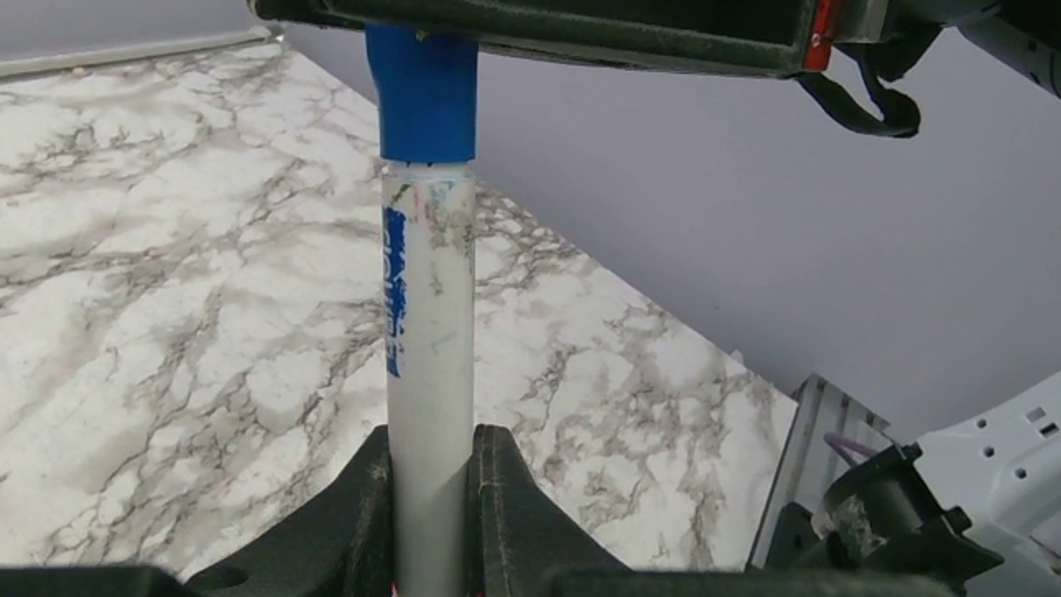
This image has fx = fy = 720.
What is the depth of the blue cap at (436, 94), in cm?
10.9
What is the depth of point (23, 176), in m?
0.519
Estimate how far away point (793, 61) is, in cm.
11.3
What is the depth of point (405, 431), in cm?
12.1
